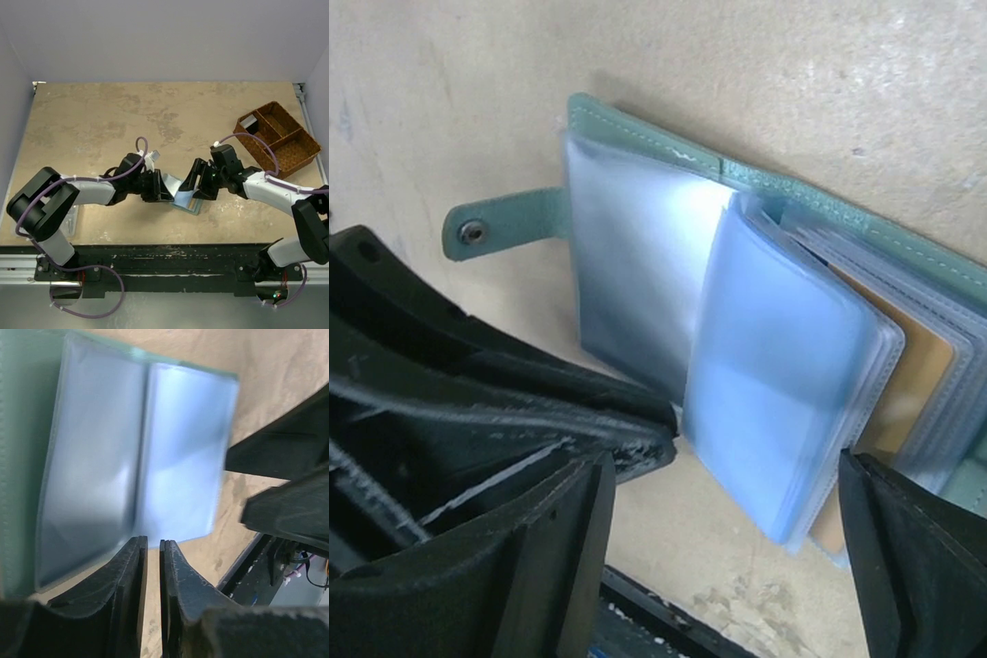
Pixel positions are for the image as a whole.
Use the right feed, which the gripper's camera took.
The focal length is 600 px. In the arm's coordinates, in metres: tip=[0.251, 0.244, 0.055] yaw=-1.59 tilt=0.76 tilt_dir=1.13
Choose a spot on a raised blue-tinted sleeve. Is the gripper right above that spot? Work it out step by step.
Raised blue-tinted sleeve: pixel (780, 397)
Spot straight below the gripper: (780, 439)
Offset right in the picture ≈ 0.000 m
Offset up in the picture ≈ 0.013 m
Picture right, in the arm's axes = (cos(yaw), sin(yaw)) = (cos(-1.59), sin(-1.59)) = (-0.019, -1.000)
Picture up, in the arm's axes = (-sin(yaw), cos(yaw)) = (1.000, -0.019)
Move = offset right · picture right + offset up · picture up = 0.000 · (-0.019, -1.000) + 0.013 · (1.000, -0.019) = (0.013, 0.000) m
Target = tip + move = (0.251, 0.244) + (0.013, 0.000) = (0.264, 0.244) m
Length of the move = √(0.013² + 0.000²) = 0.013 m
Lined up (within 0.02 m)? 0.013 < 0.02, so yes
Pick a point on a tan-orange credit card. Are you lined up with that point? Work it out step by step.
Tan-orange credit card: pixel (915, 377)
Spot straight below the gripper: (780, 439)
Offset right in the picture ≈ 0.033 m
Offset up in the picture ≈ 0.029 m
Picture right, in the arm's axes = (cos(yaw), sin(yaw)) = (cos(-1.59), sin(-1.59)) = (-0.019, -1.000)
Picture up, in the arm's axes = (-sin(yaw), cos(yaw)) = (1.000, -0.019)
Move = offset right · picture right + offset up · picture up = 0.033 · (-0.019, -1.000) + 0.029 · (1.000, -0.019) = (0.028, -0.034) m
Target = tip + move = (0.251, 0.244) + (0.028, -0.034) = (0.279, 0.210) m
Length of the move = √(0.028² + (-0.034)²) = 0.044 m
Lined up (within 0.02 m)? 0.044 ≥ 0.02, so no
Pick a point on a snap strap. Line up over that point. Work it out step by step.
Snap strap: pixel (480, 229)
Spot straight below the gripper: (780, 439)
Offset right in the picture ≈ -0.116 m
Offset up in the picture ≈ 0.041 m
Picture right, in the arm's axes = (cos(yaw), sin(yaw)) = (cos(-1.59), sin(-1.59)) = (-0.019, -1.000)
Picture up, in the arm's axes = (-sin(yaw), cos(yaw)) = (1.000, -0.019)
Move = offset right · picture right + offset up · picture up = -0.116 · (-0.019, -1.000) + 0.041 · (1.000, -0.019) = (0.043, 0.115) m
Target = tip + move = (0.251, 0.244) + (0.043, 0.115) = (0.294, 0.359) m
Length of the move = √(0.043² + 0.115²) = 0.123 m
Lined up before the move (within 0.02 m)? 0.123 ≥ 0.02, so no
